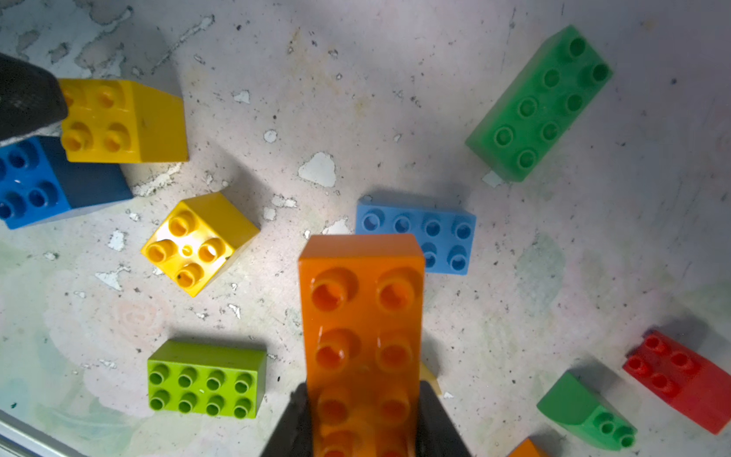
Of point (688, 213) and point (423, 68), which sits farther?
point (688, 213)

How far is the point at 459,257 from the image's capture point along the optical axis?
15.7 cm

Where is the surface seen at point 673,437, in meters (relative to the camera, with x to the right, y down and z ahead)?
(0.220, 0.140, 0.217)

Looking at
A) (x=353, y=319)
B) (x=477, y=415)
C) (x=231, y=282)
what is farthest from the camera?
(x=477, y=415)

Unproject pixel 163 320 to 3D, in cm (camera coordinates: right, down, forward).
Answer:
(-12.7, 5.4, 18.0)

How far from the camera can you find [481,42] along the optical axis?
15.7 centimetres

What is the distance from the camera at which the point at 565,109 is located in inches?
5.67

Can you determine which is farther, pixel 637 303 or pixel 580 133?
pixel 637 303

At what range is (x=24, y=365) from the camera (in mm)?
183

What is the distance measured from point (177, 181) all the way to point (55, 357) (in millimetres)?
139

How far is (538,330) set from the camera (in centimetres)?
19.4

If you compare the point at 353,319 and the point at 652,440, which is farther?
the point at 652,440

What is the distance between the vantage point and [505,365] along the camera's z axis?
0.651 feet

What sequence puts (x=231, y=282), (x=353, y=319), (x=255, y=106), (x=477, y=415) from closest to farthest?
1. (x=353, y=319)
2. (x=255, y=106)
3. (x=231, y=282)
4. (x=477, y=415)

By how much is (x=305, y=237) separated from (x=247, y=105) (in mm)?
75

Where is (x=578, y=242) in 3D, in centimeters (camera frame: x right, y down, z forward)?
(12.9, 0.8, 18.3)

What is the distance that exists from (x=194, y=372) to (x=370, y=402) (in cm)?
13.7

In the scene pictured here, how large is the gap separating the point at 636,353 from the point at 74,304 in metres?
0.361

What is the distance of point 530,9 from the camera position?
155 mm

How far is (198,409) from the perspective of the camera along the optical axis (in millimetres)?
173

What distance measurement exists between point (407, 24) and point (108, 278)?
0.219 metres

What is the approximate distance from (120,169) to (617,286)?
302 mm

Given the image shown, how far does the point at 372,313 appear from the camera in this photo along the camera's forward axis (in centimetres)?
7.5
